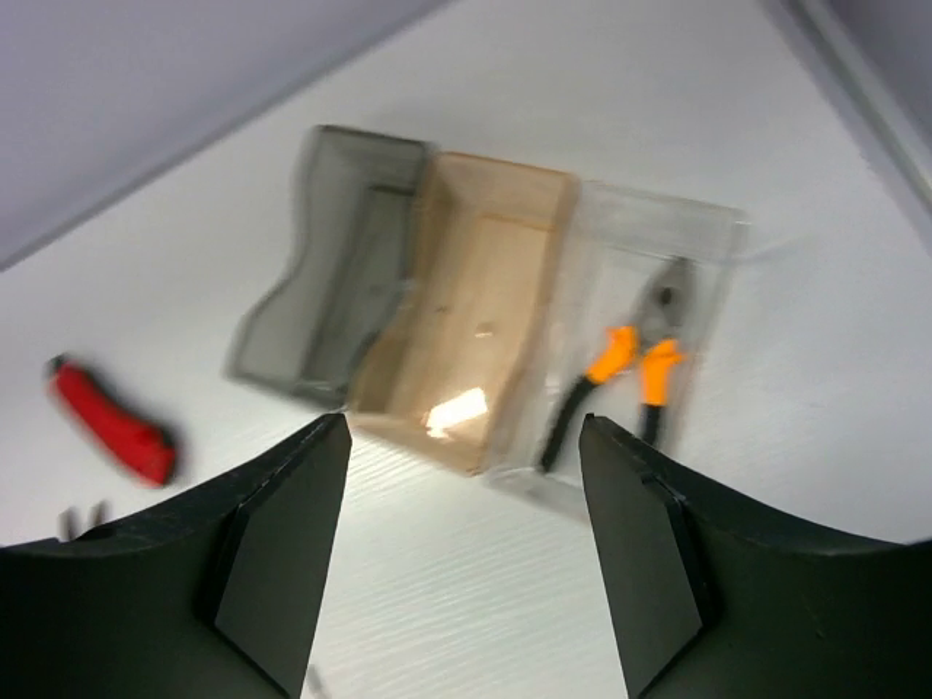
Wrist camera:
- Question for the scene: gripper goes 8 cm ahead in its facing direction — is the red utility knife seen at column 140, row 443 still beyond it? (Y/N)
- Y
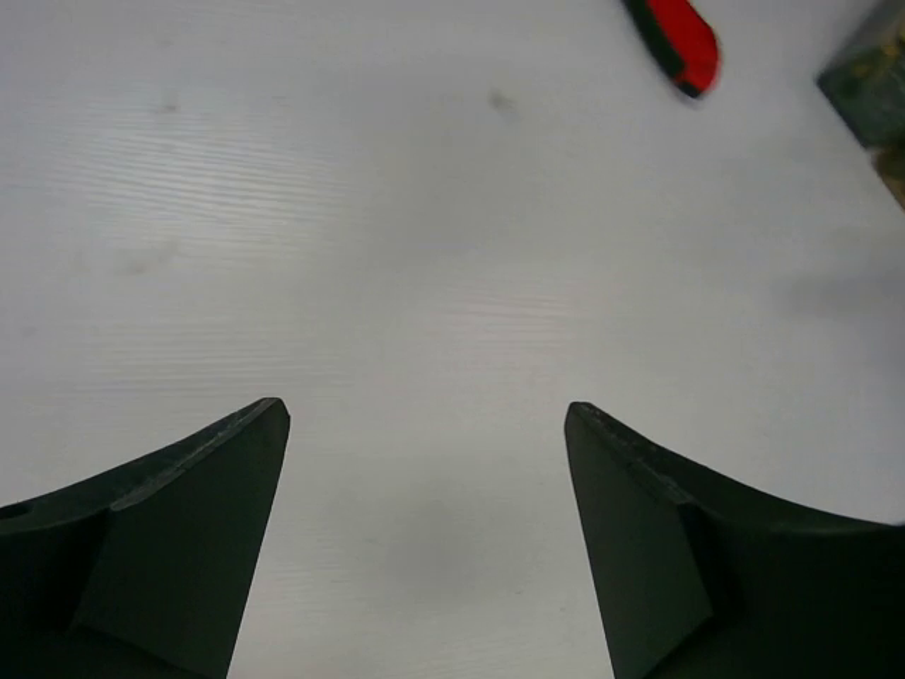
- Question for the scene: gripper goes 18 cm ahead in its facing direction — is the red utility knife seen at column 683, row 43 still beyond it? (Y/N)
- Y
